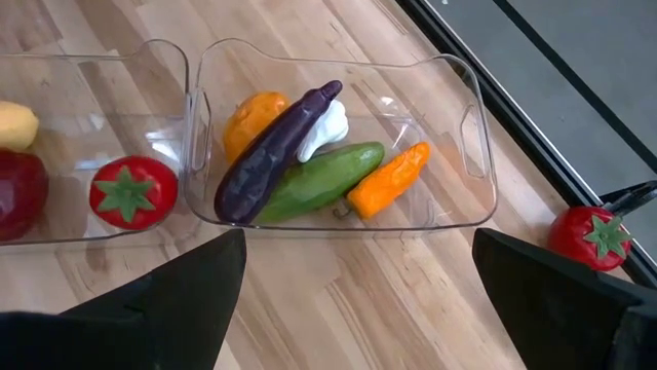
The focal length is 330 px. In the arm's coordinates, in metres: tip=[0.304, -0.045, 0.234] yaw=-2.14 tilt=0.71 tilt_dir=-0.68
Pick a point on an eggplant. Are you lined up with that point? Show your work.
Eggplant: pixel (271, 154)
Where the gripper would land, going straight down: (321, 286)
Offset right in the picture ≈ -0.051 m
Offset up in the picture ≈ 0.106 m
Picture right, in the arm's axes = (cos(yaw), sin(yaw)) = (cos(-2.14), sin(-2.14)) = (-0.539, -0.842)
Picture up, in the arm's axes = (-sin(yaw), cos(yaw)) = (0.842, -0.539)
Move = offset right × picture right + offset up × picture up = -0.051 × (-0.539, -0.842) + 0.106 × (0.842, -0.539) = (0.117, -0.014) m
New position = tip + move = (0.304, -0.045) + (0.117, -0.014) = (0.421, -0.059) m
Length of the move = √(0.117² + (-0.014)²) = 0.118 m
Lined up (within 0.02 m)? 0.118 ≥ 0.02, so no
